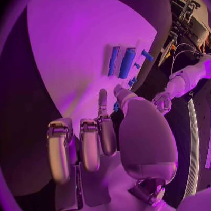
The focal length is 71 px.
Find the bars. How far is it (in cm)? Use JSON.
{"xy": [126, 63], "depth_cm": 14.3}
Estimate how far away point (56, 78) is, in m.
0.073
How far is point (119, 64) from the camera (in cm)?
14.8
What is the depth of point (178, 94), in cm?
27.3
